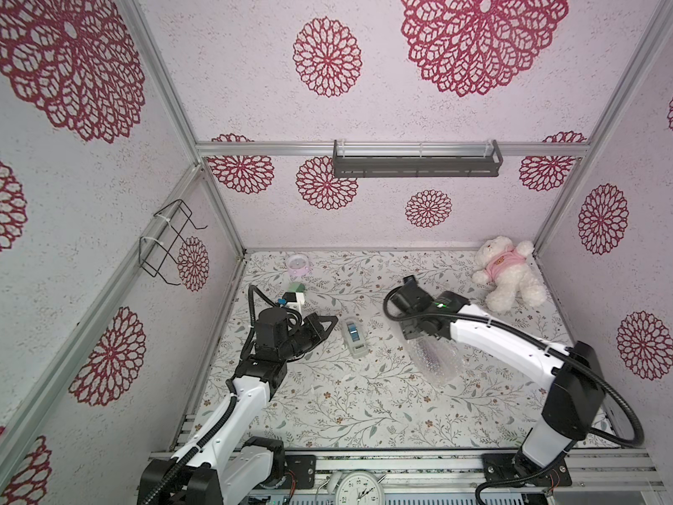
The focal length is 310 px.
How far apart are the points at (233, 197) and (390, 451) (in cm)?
94.5
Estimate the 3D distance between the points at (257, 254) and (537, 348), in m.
1.06
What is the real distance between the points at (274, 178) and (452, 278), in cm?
71.1
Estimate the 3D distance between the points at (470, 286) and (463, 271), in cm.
7.6
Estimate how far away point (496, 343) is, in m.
0.51
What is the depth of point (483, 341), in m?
0.53
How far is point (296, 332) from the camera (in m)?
0.71
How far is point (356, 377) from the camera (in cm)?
91.1
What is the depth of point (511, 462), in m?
0.76
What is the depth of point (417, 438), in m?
0.81
